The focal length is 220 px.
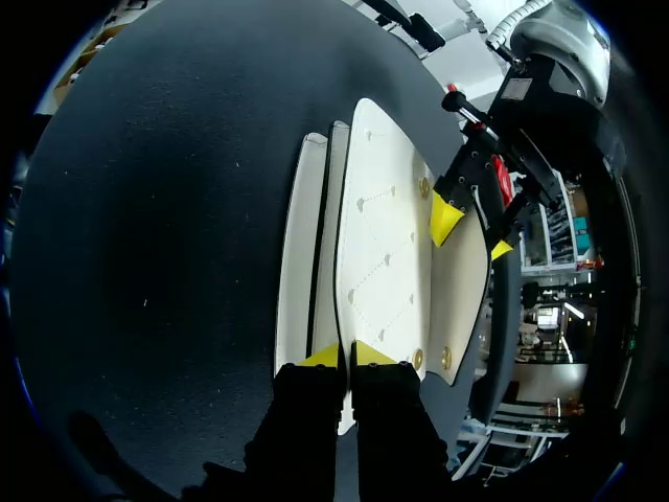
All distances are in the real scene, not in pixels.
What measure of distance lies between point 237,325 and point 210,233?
5.7 cm

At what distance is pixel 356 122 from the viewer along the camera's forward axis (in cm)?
11.2

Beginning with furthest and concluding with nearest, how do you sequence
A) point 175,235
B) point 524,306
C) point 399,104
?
point 524,306 → point 399,104 → point 175,235

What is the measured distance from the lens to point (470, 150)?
0.407 ft

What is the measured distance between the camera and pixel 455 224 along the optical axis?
16.1 cm

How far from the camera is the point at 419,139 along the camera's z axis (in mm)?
293

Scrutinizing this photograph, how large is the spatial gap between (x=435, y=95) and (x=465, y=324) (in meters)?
0.546

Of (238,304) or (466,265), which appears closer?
(238,304)

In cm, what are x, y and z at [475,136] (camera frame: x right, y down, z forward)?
(8.9, -8.5, 11.7)

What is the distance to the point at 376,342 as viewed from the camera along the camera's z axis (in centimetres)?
12.1

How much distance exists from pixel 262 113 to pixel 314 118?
0.049 m

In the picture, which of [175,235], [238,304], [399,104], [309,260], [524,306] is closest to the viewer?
[175,235]

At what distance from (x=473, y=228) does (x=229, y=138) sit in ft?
0.616

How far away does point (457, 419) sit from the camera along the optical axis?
351 millimetres

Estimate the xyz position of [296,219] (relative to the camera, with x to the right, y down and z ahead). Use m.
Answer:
(-0.034, -0.027, 0.146)

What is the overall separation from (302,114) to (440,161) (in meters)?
0.271

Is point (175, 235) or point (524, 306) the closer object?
point (175, 235)

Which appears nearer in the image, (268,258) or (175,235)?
(175,235)

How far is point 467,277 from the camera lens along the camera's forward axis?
152mm

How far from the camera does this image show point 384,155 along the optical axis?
0.434ft

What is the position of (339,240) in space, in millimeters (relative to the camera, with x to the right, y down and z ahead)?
(-3, -9, 99)

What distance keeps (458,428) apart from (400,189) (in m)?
0.556

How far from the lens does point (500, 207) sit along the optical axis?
81.1 cm
